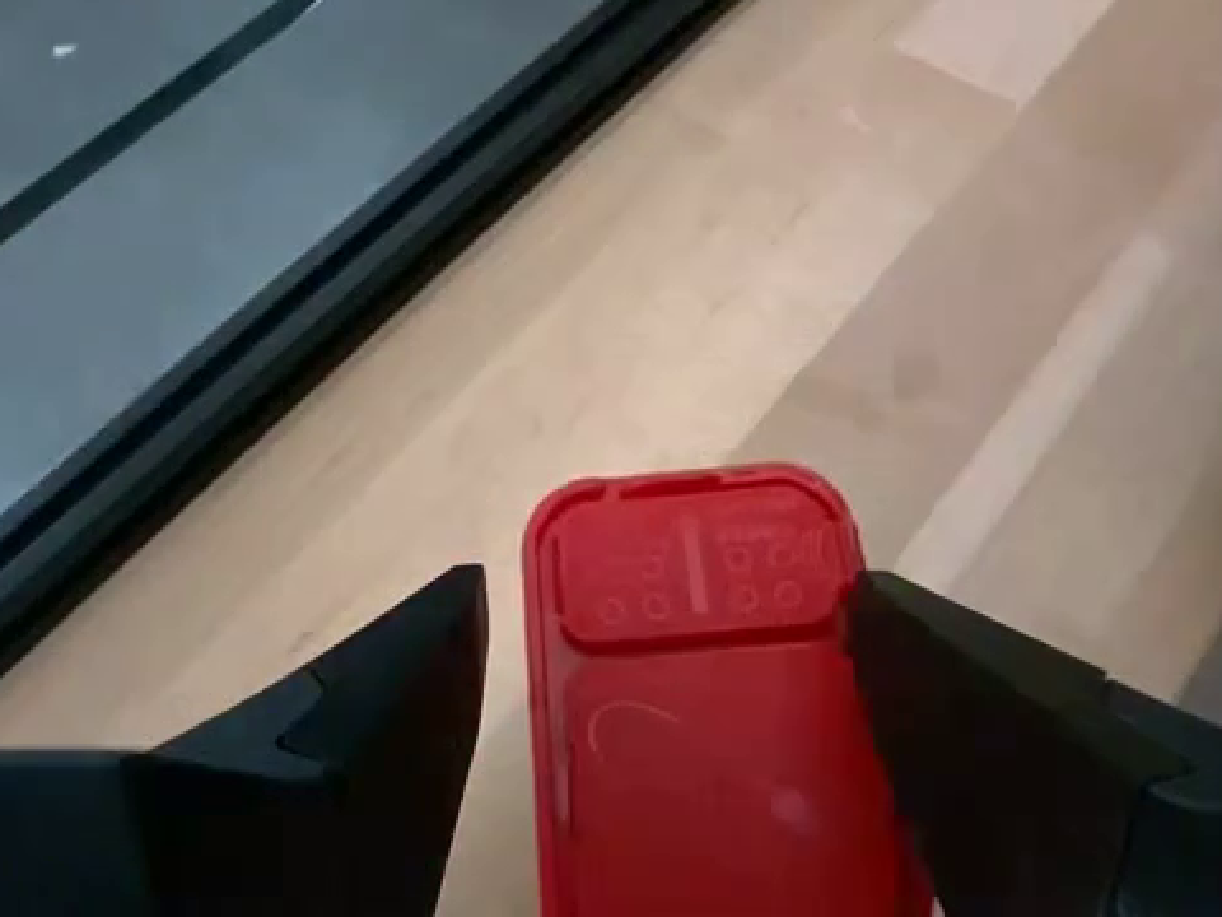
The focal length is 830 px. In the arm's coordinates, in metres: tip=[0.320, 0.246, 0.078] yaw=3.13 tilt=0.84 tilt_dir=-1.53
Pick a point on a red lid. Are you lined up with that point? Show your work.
Red lid: at (711, 790)
Where the gripper would land if lowered vertically: (651, 614)
Gap right in the image ≈ 0.006 m
Gap up in the image ≈ -0.022 m
Image right, in the arm's axes = (cos(yaw), sin(yaw)) = (cos(3.13), sin(3.13)) = (-1.000, 0.012)
Image up, in the arm's axes = (-sin(yaw), cos(yaw)) = (-0.012, -1.000)
Move = gap right × image right + gap up × image up = 0.006 × (-1.000, 0.012) + (-0.022) × (-0.012, -1.000) = (-0.006, 0.022) m
Goal = tip + move = (0.320, 0.246) + (-0.006, 0.022) = (0.314, 0.268) m
Distance to move = √((-0.006)² + 0.022²) = 0.023 m
Lined up (within 0.02 m)? 0.023 ≥ 0.02, so no
